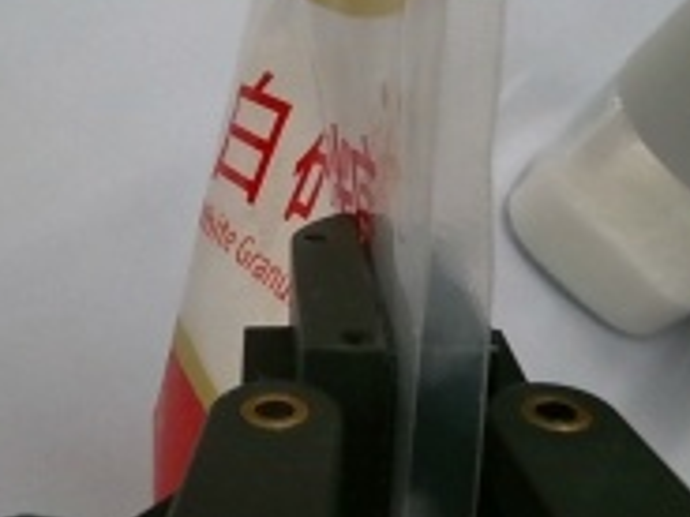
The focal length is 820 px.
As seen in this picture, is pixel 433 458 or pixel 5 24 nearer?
pixel 433 458

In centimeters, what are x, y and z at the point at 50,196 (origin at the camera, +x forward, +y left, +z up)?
(23.8, 8.8, 1.8)

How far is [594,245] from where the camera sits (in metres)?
0.264

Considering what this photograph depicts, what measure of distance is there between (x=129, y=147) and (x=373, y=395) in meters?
0.192

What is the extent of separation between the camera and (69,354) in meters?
0.217

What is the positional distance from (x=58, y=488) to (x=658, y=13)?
33.2 cm

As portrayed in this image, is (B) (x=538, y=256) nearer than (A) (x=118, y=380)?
No

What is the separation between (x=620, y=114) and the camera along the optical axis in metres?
0.238

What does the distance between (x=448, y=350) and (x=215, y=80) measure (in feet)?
0.733

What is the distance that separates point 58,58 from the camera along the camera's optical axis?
261mm

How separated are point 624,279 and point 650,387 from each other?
0.043 meters

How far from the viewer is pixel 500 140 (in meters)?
0.313

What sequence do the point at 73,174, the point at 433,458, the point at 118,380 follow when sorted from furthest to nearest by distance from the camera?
1. the point at 73,174
2. the point at 118,380
3. the point at 433,458

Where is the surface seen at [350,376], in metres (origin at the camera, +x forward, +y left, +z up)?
(0.083, 0.000, -0.012)

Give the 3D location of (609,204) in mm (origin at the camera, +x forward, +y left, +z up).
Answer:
(252, -79, 16)

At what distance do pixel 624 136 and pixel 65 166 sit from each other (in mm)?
164

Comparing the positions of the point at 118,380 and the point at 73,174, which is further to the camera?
the point at 73,174

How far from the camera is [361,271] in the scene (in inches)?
3.89

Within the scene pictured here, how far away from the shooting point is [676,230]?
9.54 inches

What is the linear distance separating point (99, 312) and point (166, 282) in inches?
0.87

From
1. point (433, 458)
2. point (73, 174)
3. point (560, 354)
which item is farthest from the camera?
point (560, 354)

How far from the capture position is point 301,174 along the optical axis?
0.454ft

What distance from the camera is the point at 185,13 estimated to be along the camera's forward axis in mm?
289
